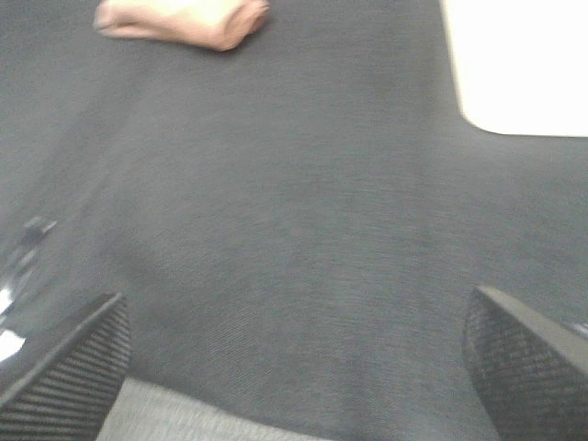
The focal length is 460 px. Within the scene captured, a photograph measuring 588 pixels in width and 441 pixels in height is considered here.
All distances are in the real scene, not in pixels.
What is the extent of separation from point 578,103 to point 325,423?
379 mm

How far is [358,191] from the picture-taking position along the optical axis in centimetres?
40.6

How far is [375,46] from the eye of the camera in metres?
0.509

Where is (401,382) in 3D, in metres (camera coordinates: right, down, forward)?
(0.075, 0.123, 0.320)

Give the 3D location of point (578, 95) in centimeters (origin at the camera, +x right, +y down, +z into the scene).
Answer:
(27.8, -10.7, 45.5)

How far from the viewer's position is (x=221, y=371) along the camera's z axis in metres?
0.327

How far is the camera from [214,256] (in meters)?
0.375

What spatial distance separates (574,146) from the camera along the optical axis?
1.405ft

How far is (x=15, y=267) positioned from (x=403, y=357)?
31.0cm

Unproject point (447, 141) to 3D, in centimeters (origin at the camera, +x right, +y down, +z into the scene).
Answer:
(14.5, -6.0, 43.5)

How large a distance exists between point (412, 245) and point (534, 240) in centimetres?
9.8

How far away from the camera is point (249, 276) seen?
36.6 centimetres

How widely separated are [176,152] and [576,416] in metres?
0.399

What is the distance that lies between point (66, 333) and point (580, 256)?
0.387 m

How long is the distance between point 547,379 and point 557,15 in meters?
0.555

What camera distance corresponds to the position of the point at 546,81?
0.466 metres

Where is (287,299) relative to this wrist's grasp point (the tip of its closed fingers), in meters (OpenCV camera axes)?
(-0.006, 0.042, 0.234)

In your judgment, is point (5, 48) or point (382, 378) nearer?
point (382, 378)

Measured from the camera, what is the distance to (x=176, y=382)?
1.062 ft

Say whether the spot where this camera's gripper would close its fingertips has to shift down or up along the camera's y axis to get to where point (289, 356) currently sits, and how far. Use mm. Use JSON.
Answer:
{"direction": "down", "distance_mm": 78}

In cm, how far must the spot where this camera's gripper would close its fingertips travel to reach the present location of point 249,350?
22.9

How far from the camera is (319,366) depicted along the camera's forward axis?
0.328 m

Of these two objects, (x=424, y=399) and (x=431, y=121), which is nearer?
(x=424, y=399)

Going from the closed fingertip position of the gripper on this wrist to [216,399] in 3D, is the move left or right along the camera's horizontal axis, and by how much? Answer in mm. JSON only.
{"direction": "left", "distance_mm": 54}

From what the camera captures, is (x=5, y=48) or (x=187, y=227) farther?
(x=5, y=48)
